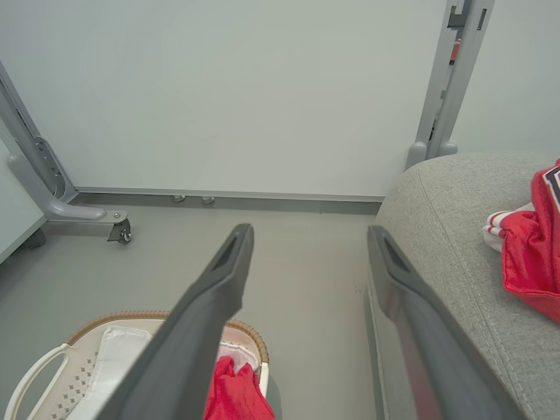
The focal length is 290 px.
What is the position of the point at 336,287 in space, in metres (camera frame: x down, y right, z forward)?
(0.179, 0.131, 0.648)

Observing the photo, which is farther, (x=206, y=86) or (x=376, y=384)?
(x=206, y=86)

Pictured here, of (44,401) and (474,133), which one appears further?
(474,133)

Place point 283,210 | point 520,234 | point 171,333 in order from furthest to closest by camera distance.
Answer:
point 283,210
point 520,234
point 171,333

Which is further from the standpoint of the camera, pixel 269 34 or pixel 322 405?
pixel 269 34

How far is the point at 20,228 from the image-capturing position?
748 mm

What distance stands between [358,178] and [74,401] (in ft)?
2.370

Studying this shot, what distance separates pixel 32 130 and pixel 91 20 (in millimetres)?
384

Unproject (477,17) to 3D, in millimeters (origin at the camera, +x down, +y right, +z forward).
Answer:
(-361, 369, 525)

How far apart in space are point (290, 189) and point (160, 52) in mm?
433

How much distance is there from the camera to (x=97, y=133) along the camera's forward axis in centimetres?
80.7

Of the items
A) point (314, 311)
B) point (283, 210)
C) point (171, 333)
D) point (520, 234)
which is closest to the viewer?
point (171, 333)

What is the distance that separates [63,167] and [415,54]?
985 mm

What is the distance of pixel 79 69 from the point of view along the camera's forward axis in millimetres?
709

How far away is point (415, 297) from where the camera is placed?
75 millimetres

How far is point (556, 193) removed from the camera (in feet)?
0.651

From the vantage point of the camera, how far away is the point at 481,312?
213 millimetres

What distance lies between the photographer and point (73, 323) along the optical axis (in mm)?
629

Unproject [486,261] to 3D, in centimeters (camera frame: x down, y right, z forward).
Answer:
(4.5, 18.4, 24.0)

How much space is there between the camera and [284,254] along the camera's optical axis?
2.455 feet

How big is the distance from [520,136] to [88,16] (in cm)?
98.1

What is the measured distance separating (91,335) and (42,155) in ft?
2.188

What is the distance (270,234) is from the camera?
82.0cm
